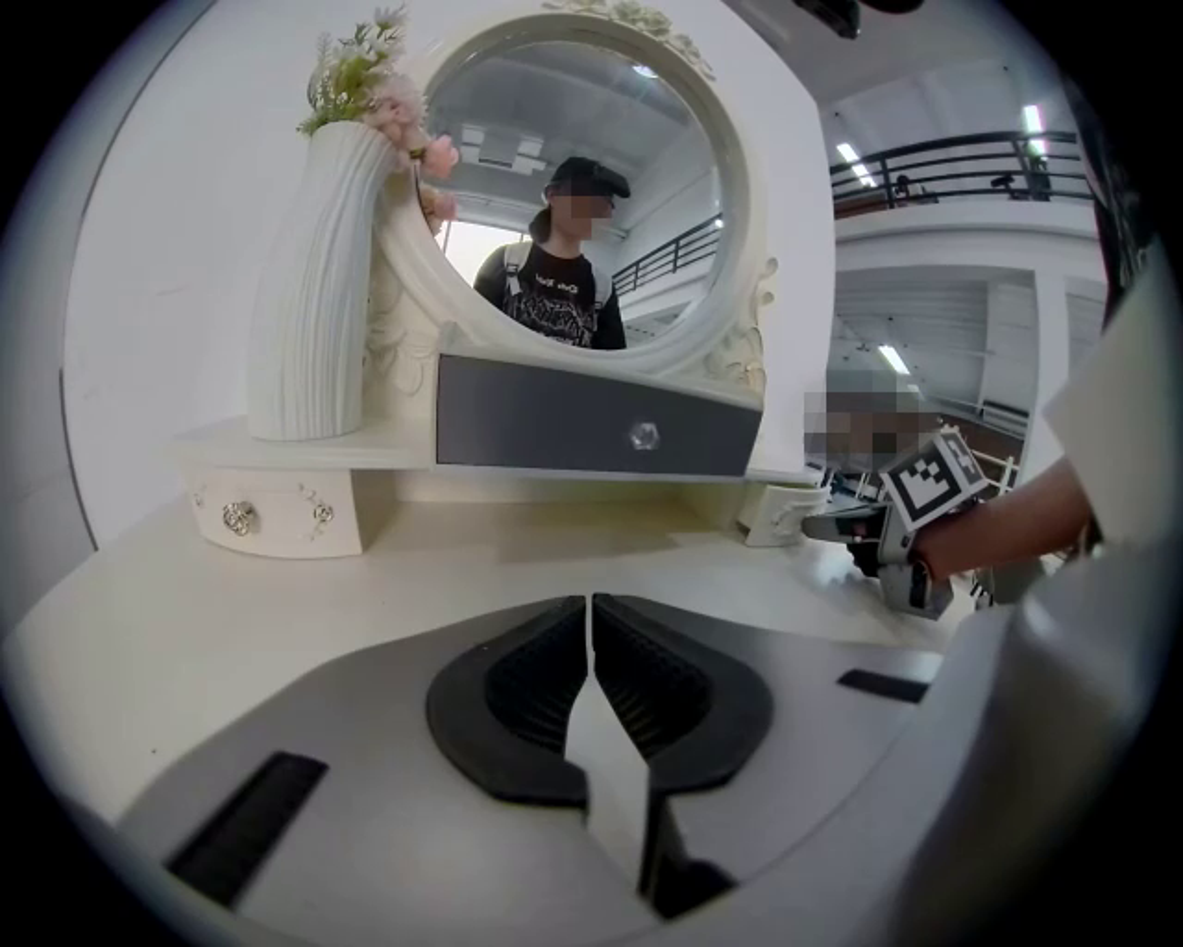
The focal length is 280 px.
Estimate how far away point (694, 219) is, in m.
2.538
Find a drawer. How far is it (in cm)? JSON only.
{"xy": [500, 413], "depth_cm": 14.2}
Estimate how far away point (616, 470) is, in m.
0.176
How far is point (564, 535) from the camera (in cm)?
27.2
